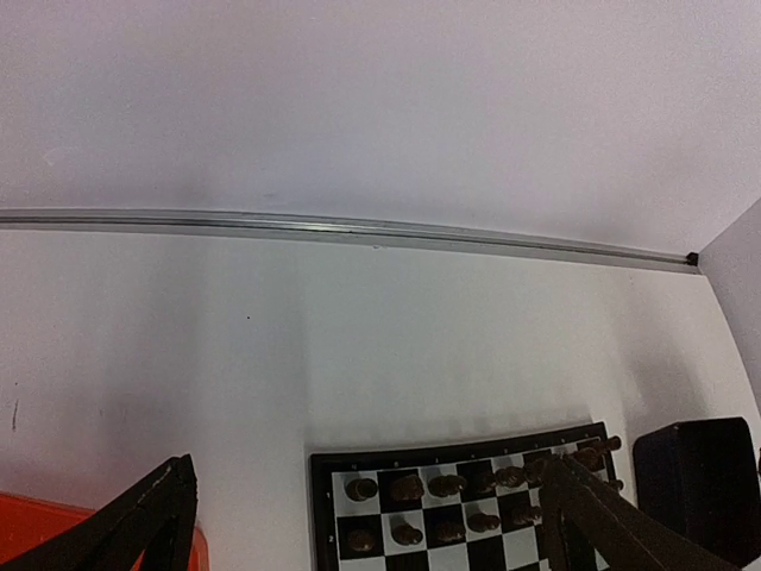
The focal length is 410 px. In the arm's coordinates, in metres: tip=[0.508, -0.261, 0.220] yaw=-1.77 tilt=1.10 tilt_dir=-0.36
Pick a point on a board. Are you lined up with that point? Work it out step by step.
Board: pixel (514, 547)
Spot straight below the gripper: (287, 515)
Gap right in the image ≈ 0.172 m
Gap up in the image ≈ -0.032 m
Image right, in the arm's axes = (cos(yaw), sin(yaw)) = (cos(-1.77), sin(-1.77)) = (-0.198, -0.980)
Image up, in the arm's axes = (-sin(yaw), cos(yaw)) = (0.980, -0.198)
Move = gap right × image right + gap up × image up = 0.172 × (-0.198, -0.980) + (-0.032) × (0.980, -0.198) = (-0.065, -0.162) m
New position = tip + move = (0.508, -0.261) + (-0.065, -0.162) = (0.443, -0.423) m
Distance to move = √((-0.065)² + (-0.162)²) = 0.175 m
Lined up (within 0.02 m)? 0.175 ≥ 0.02, so no
